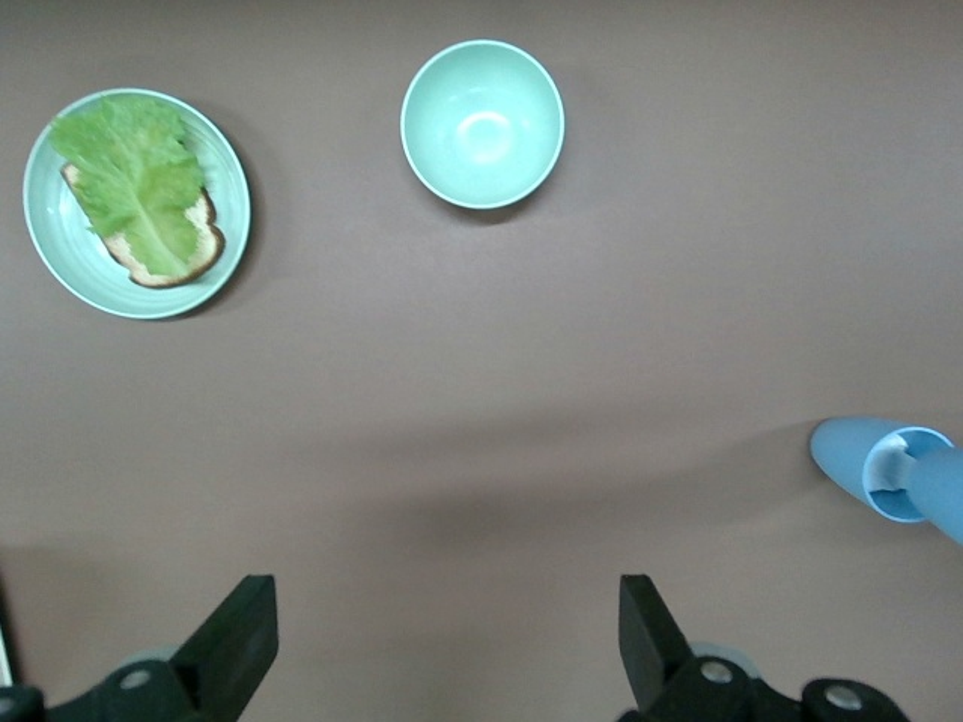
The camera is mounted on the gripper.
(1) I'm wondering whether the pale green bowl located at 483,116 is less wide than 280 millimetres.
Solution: yes
